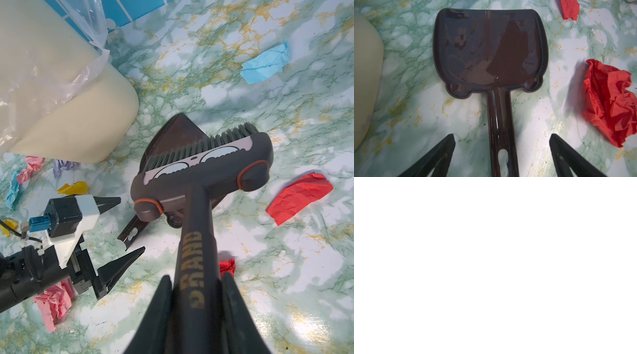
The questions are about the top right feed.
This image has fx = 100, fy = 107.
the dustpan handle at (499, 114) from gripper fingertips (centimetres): 3.4
